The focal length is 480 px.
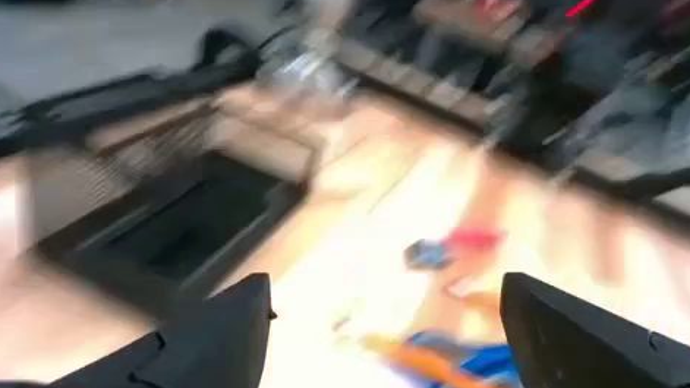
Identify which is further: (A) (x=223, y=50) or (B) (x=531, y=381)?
(A) (x=223, y=50)

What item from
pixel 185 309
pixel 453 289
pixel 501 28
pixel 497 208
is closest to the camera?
pixel 185 309

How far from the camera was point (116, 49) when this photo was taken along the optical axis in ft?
9.489

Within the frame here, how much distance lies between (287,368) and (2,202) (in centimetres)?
22.7

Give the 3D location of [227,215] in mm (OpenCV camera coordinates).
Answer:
(-85, 16, 344)

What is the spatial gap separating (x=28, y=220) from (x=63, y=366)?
87mm

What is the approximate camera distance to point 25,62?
2.395m

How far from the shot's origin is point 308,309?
32.0cm

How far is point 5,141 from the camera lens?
1.168 ft

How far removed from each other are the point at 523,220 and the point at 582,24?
259mm

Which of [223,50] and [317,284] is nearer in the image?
[317,284]

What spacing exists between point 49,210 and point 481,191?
1.448 feet

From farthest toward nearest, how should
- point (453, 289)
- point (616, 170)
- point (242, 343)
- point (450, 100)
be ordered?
1. point (450, 100)
2. point (616, 170)
3. point (453, 289)
4. point (242, 343)

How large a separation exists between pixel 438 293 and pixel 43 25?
10.806ft

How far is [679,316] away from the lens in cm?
45.2

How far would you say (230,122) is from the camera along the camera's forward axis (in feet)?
1.431

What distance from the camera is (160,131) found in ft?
1.042

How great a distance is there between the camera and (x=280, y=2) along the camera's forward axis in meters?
4.777

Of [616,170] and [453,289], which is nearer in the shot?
[453,289]

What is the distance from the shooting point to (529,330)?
9.0cm

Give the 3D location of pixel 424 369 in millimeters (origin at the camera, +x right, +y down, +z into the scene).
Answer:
(48, 108, 285)

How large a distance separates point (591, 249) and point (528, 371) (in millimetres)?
488

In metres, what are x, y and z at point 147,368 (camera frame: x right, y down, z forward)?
(-0.027, 0.023, 0.062)
